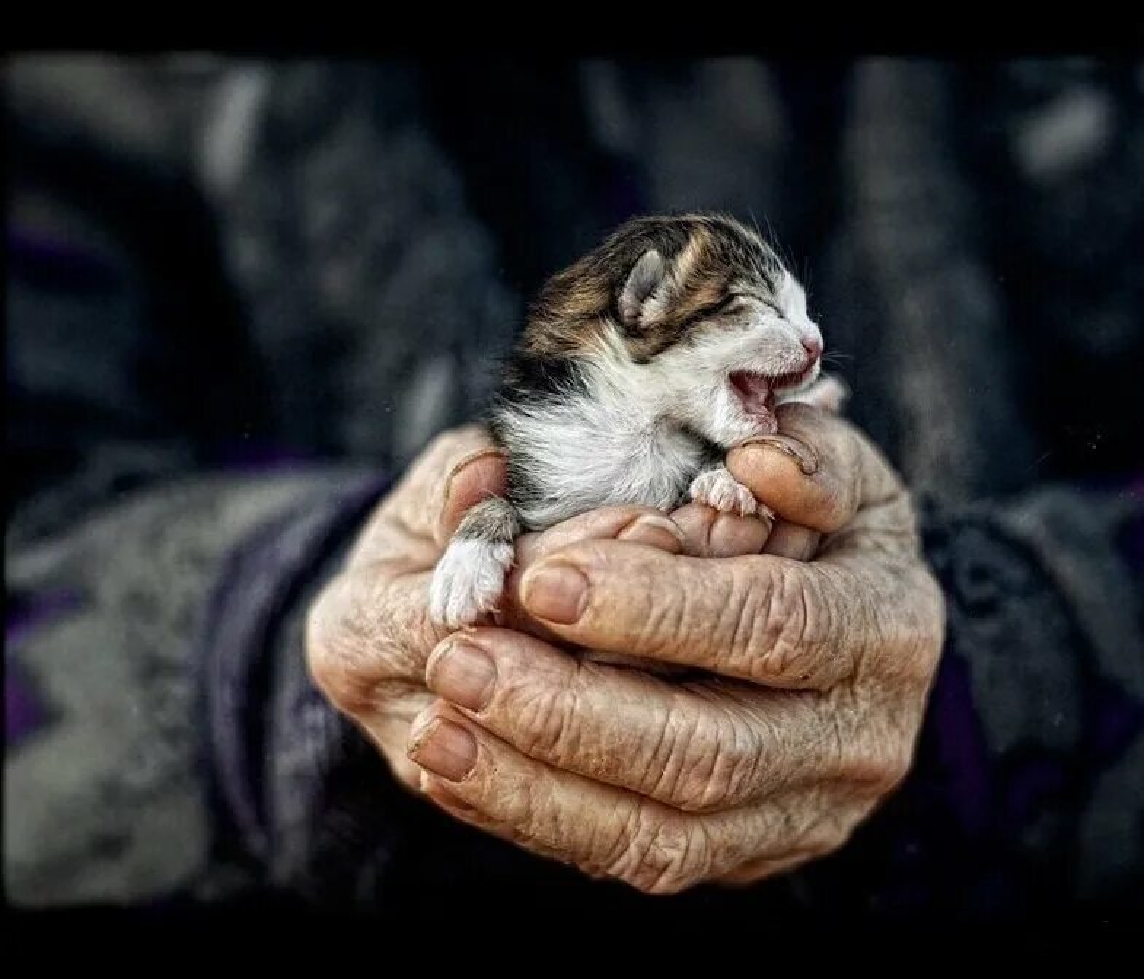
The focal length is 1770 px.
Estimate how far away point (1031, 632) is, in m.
0.443
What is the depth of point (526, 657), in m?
0.346
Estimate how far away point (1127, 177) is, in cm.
51.4
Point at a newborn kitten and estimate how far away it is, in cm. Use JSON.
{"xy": [637, 389], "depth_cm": 35.3}
